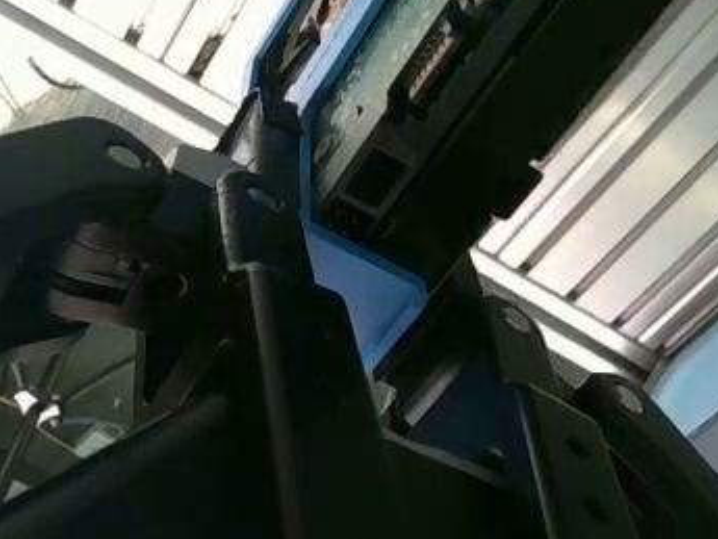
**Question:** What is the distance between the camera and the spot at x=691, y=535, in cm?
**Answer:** 10.9 cm from the camera.

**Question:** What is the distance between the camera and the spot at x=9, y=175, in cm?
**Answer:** 9.2 cm from the camera.

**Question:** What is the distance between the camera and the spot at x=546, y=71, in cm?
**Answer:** 12.0 cm from the camera.

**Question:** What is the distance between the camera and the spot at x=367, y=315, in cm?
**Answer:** 13.5 cm from the camera.

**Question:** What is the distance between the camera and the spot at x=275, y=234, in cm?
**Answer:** 10.9 cm from the camera.

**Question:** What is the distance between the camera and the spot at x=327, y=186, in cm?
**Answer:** 13.4 cm from the camera.

